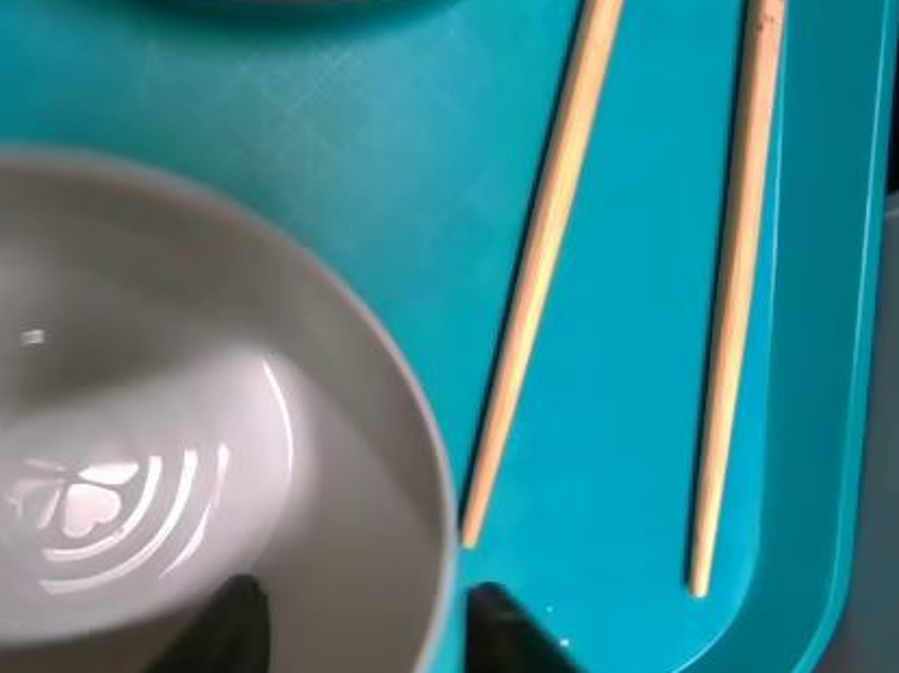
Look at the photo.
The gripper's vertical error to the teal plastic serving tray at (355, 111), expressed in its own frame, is 6 centimetres up.
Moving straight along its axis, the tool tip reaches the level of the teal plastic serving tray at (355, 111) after 8 centimetres.
